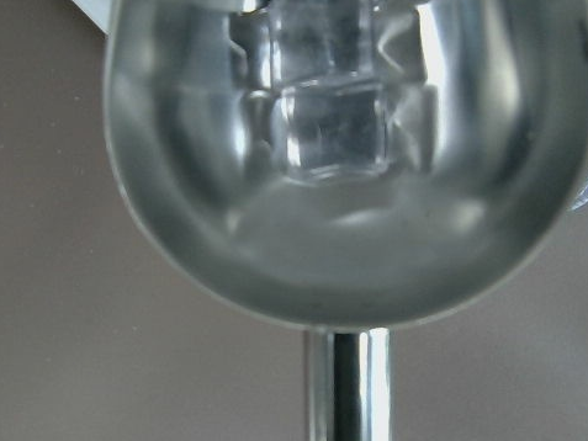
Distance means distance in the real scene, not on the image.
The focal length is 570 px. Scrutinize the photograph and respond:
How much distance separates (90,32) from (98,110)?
3.6 centimetres

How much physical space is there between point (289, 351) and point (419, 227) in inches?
8.29

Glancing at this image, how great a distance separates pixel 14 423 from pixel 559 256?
0.342 metres

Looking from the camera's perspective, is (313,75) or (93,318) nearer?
(313,75)

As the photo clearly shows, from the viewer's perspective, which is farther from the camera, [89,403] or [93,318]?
[89,403]

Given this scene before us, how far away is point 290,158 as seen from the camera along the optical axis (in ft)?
0.409

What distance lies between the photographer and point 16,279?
0.313 metres

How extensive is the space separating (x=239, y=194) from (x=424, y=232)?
0.050 m

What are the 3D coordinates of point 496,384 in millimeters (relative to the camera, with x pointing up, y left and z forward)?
(-104, -127, 357)

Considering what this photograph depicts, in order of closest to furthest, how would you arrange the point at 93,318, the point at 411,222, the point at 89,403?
the point at 411,222
the point at 93,318
the point at 89,403

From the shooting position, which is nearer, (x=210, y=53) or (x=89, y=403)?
(x=210, y=53)

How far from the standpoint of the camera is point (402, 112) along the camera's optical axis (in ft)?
0.449

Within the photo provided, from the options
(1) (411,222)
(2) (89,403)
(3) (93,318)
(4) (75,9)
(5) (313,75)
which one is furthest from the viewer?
(2) (89,403)

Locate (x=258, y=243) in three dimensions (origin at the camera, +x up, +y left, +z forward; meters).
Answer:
(-0.005, 0.008, 0.129)

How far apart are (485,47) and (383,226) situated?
2.58 inches

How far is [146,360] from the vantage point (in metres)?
0.337

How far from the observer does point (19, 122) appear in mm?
281

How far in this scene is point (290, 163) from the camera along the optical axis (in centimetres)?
12.5

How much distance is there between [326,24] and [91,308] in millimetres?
255

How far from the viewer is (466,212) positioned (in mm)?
165

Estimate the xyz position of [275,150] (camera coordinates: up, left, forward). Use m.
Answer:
(0.015, 0.004, 0.125)

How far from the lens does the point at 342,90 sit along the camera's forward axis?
120mm

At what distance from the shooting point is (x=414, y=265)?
0.465 ft
